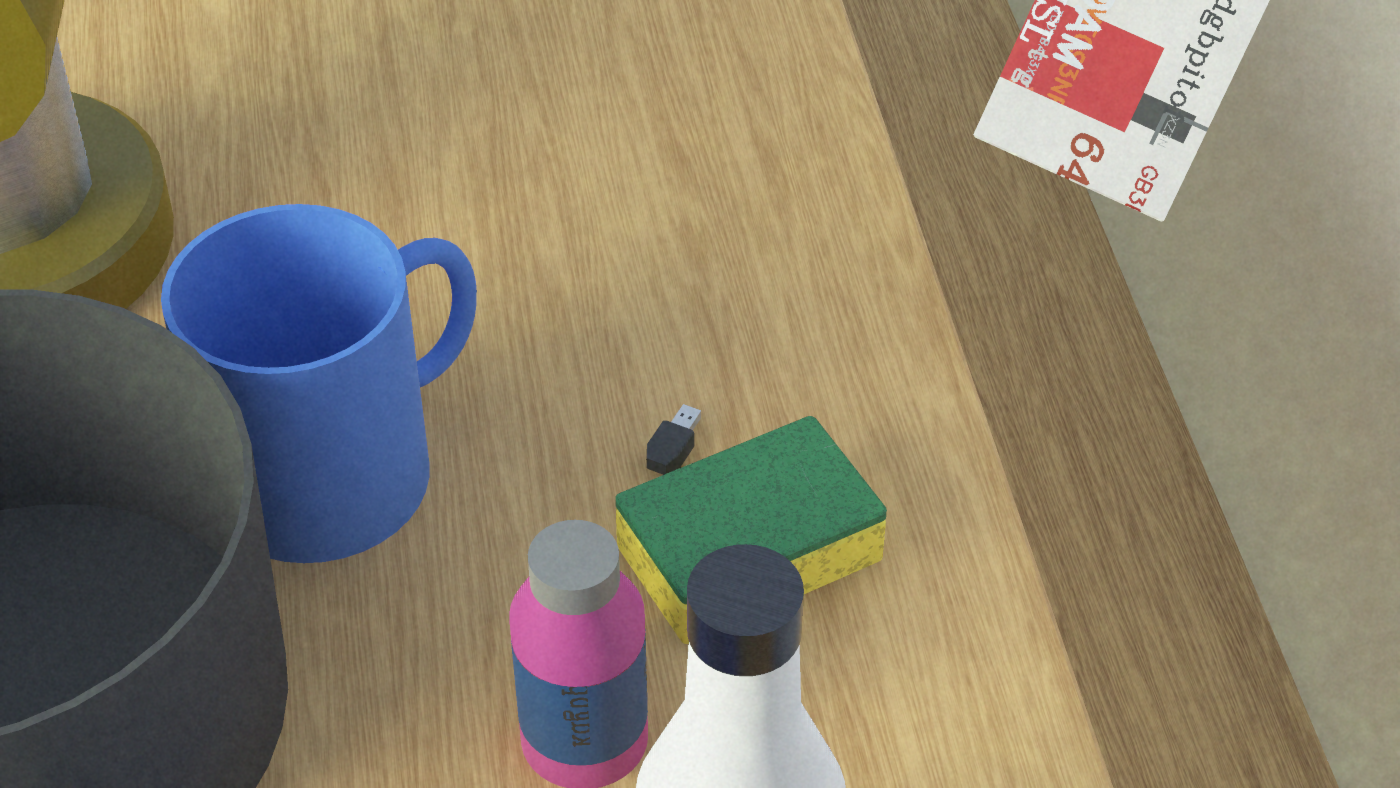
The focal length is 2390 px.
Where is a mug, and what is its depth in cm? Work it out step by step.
Pixel: (341, 405)
Opposite edges: (277, 205), (415, 510)
Apparent size = √((415 − 277)² + (510 − 205)²) = 335 px
Actual size ≈ 12.9 cm
Distance from the camera = focal length × actual size / apparent size = 2390 × 12.9 / 335 = 92.0 cm
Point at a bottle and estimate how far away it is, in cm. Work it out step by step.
Pixel: (579, 659)
Opposite edges: (513, 657), (645, 651)
Apparent size = √((645 − 513)² + (657 − 651)²) = 132 px
Actual size ≈ 4.4 cm
Distance from the camera = focal length × actual size / apparent size = 2390 × 4.4 / 132 = 79.7 cm
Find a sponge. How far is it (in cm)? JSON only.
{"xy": [752, 504], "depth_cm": 89.4}
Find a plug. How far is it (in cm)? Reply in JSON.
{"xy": [672, 441], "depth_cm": 94.3}
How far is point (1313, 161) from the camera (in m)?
1.480
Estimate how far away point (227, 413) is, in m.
0.820
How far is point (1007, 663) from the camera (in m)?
0.881
